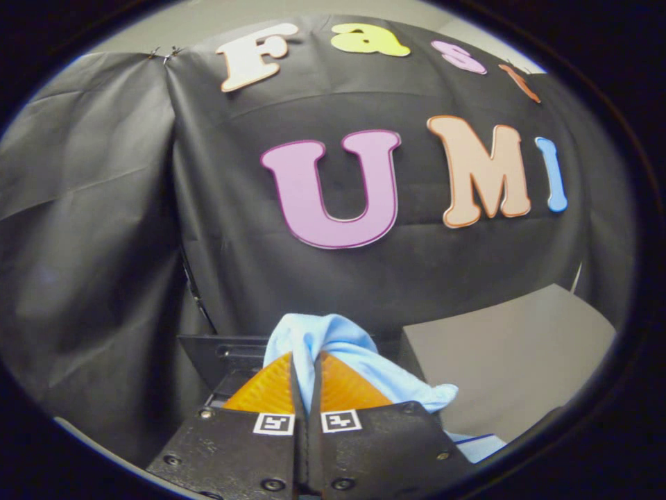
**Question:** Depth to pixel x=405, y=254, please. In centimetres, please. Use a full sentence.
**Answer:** The distance between the lens and pixel x=405, y=254 is 53.8 cm.

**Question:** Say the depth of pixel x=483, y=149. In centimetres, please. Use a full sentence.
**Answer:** Pixel x=483, y=149 lies at roughly 42.2 cm from the camera.

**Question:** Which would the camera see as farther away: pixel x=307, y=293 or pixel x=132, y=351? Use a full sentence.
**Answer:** Given pixel x=307, y=293 and pixel x=132, y=351, the farther one from the lens is pixel x=307, y=293.

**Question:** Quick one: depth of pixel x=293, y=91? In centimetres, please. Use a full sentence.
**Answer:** The range from the camera to pixel x=293, y=91 is 40.8 cm.

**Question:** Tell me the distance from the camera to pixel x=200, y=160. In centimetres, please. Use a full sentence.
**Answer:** The distance from the camera to pixel x=200, y=160 comes out to 45.5 cm.

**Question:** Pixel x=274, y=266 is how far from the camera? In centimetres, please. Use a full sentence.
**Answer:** From the lens, pixel x=274, y=266 is about 57.2 cm away.

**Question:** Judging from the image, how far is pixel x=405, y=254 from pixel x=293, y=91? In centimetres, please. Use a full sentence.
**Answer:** Pixel x=405, y=254 and pixel x=293, y=91 sit about 53.2 cm from each other.

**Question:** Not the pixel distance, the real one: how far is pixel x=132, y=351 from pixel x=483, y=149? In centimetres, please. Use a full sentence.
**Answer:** The straight-line distance between pixel x=132, y=351 and pixel x=483, y=149 is 97.3 cm.

